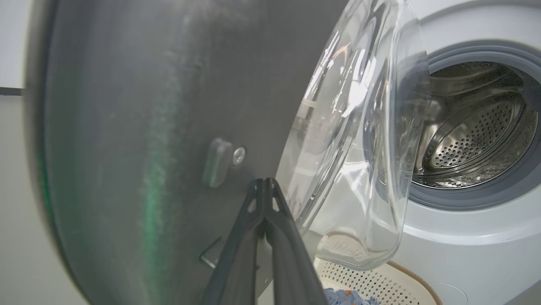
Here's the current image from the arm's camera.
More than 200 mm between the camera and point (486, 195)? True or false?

True.

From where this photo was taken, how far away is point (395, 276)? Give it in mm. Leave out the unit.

504

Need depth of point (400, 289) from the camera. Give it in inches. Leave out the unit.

19.5

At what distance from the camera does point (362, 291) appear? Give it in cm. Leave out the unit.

53.1

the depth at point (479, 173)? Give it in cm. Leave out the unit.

40.6

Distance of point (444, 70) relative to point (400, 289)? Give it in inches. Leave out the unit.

19.7

